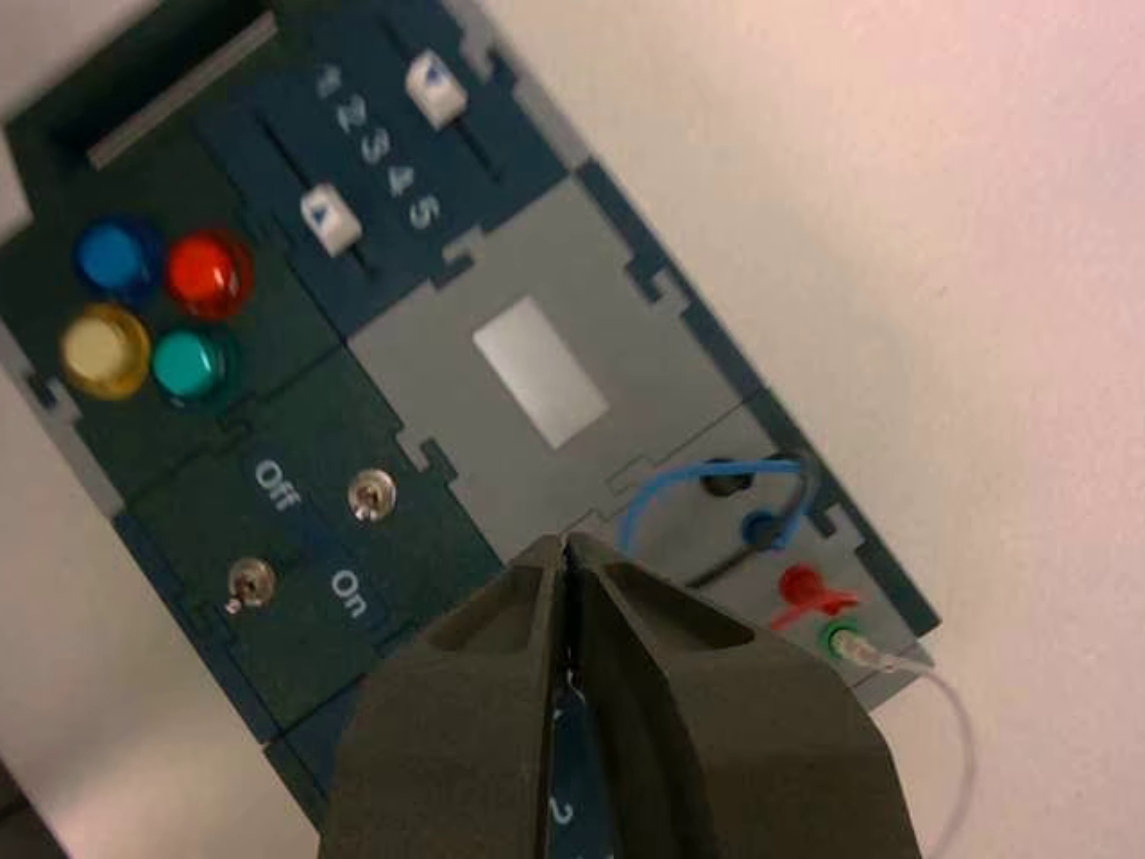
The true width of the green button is 25 millimeters.
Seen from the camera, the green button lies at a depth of 264 millimeters.
